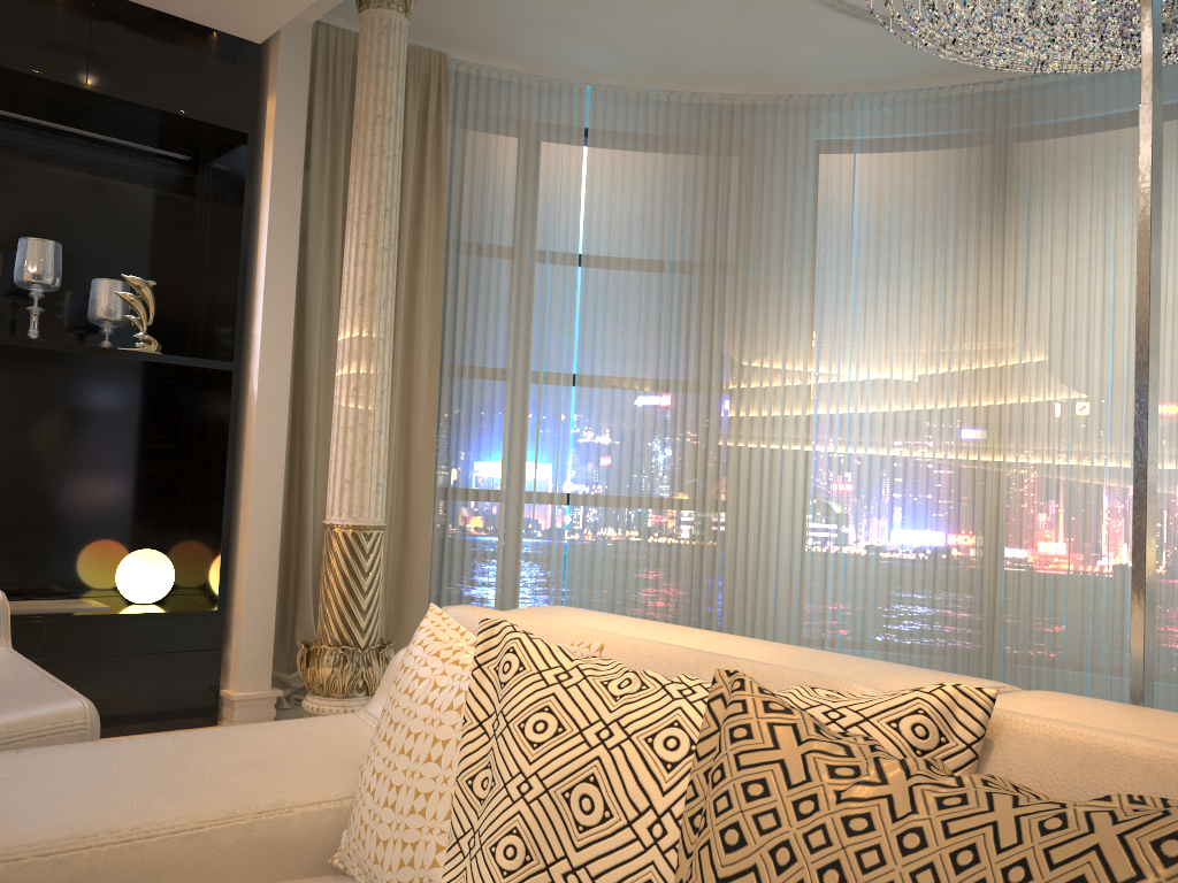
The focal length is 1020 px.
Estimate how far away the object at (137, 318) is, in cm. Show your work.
Endpoints: (135, 276), (140, 351)
Actual size ≈ 28.5 cm
Size in pixels = sqrt((140 - 135)^2 + (351 - 276)^2) = 75 px
Distance from the camera = focal length * actual size / size in pixels = 1020 * 28.5 / 75 = 387.6 cm
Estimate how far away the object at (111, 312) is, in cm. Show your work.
Endpoints: (108, 278), (108, 347)
Actual size ≈ 27.3 cm
Size in pixels = 347 - 278 = 69 px
Distance from the camera = focal length * actual size / size in pixels = 1020 * 27.3 / 69 = 403.6 cm
